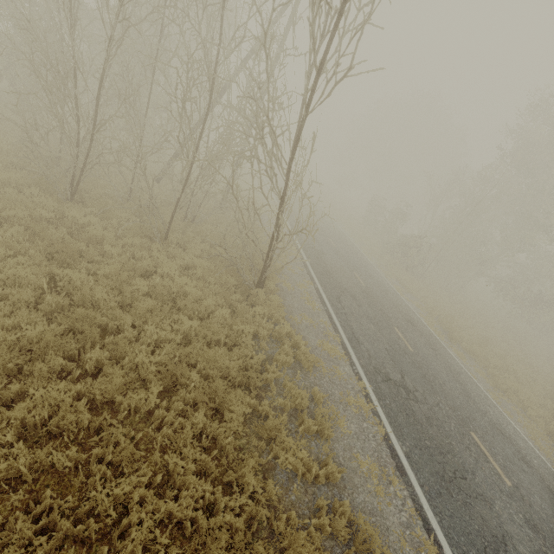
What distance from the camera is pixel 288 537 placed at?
448cm

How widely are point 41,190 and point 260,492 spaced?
10466mm

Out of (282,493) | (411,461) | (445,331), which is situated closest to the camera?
(282,493)

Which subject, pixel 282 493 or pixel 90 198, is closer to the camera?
pixel 282 493

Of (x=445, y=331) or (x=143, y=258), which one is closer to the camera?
(x=143, y=258)

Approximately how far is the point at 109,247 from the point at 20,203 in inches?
102

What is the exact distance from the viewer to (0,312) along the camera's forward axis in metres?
5.48

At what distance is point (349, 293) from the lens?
1421 cm

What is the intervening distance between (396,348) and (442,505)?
18.7ft

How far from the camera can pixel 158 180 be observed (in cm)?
1464

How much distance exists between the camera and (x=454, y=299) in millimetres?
24500

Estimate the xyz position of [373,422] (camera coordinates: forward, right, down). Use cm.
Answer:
(762, 266, 401)

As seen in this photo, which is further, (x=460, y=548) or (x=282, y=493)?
(x=460, y=548)

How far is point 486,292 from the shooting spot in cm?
3428

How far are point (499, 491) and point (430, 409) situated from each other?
2.38m

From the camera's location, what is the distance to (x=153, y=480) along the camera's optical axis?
4.61 metres

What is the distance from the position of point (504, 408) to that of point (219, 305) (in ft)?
43.0

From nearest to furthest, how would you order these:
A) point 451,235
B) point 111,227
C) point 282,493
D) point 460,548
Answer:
point 282,493
point 460,548
point 111,227
point 451,235

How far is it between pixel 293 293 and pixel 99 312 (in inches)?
284

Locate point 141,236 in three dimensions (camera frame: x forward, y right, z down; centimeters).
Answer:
(988, -483, -143)

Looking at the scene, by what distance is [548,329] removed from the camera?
1055 inches

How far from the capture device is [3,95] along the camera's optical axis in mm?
14680

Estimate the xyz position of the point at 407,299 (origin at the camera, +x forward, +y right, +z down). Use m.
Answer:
(18.42, 8.66, 1.53)
